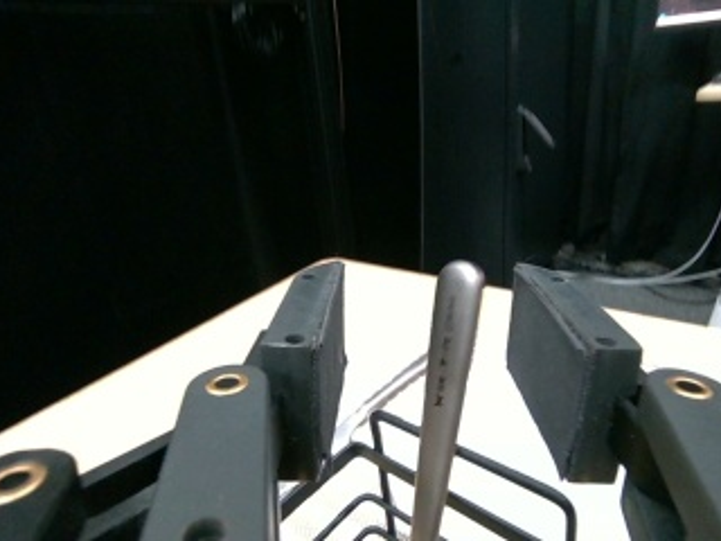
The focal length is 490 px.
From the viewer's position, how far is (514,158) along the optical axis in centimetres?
144.3

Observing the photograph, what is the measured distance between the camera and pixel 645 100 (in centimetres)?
166.6

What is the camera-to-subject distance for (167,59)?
1.17m

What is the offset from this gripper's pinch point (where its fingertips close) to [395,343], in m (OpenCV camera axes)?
(0.019, 0.063, 0.350)

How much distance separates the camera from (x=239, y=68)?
1.32m

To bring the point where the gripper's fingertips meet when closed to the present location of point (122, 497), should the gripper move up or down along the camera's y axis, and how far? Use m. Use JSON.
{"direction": "down", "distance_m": 0.022}

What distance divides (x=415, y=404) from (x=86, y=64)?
3.406 feet

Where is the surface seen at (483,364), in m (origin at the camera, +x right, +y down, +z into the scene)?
(0.105, 0.080, 0.412)

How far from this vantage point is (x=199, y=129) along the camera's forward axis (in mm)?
1263

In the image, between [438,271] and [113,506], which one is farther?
[438,271]

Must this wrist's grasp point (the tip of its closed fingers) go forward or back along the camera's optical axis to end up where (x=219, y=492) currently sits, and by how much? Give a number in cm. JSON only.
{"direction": "back", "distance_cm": 6.2}

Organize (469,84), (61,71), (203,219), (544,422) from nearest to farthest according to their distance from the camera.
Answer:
(544,422)
(61,71)
(203,219)
(469,84)

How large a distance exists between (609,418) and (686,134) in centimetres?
195.2

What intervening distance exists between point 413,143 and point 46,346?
1.02m

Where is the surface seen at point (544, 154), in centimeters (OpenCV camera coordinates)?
(62.6, -39.5, 163.1)

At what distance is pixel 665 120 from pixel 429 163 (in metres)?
0.92

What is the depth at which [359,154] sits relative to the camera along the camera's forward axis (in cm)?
150.3

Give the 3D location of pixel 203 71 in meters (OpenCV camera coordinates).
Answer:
(-0.389, -0.499, 1.242)

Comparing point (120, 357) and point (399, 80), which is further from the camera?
point (399, 80)

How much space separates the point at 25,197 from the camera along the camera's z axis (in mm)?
997

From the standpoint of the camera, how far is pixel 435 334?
128 mm

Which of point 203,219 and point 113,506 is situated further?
point 203,219

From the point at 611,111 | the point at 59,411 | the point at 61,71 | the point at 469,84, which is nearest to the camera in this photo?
the point at 59,411

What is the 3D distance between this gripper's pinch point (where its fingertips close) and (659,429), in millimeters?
58

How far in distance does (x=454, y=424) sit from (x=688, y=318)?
171.3cm

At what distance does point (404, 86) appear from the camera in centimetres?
133.1

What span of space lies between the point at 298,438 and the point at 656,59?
1.99m
